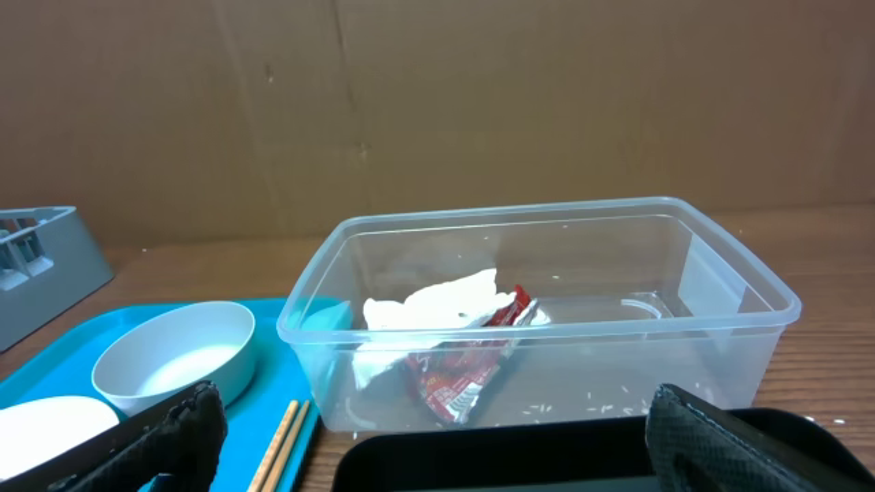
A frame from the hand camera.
Could you work out how far sideways the hand has to go to line up with the red wrapper at pixel (454, 373), in m?
Answer:
right by 0.013 metres
Along the line the hand is pointing, how far ahead of the fingertips does the red wrapper at pixel (454, 373) lie, in m?
Answer:
roughly 0.154 metres
